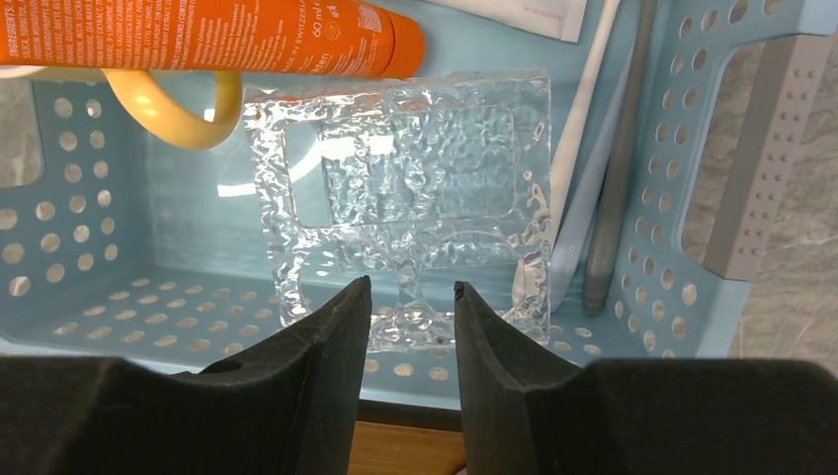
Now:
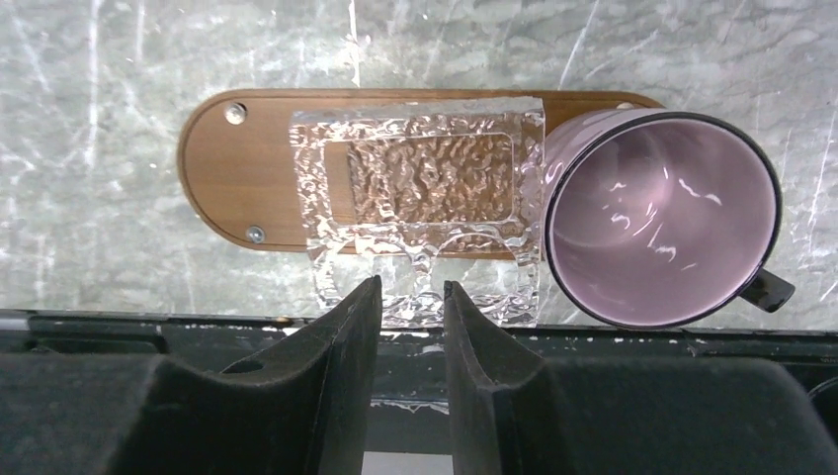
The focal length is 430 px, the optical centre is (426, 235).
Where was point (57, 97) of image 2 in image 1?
out of view
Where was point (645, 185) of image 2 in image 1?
out of view
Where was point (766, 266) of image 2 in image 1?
out of view
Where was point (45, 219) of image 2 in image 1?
out of view
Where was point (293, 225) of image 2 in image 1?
out of view
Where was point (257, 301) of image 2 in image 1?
out of view
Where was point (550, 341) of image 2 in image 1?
out of view
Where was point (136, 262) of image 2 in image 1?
out of view
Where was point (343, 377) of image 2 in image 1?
on the gripper
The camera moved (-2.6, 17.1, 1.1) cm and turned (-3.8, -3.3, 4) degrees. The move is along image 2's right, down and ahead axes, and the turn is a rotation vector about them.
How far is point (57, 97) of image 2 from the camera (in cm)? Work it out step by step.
In image 1: out of view, so can't triangulate
Estimated depth ≈ 28.5 cm
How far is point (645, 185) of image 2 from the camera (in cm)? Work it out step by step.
In image 1: out of view, so can't triangulate
Estimated depth ≈ 24.1 cm
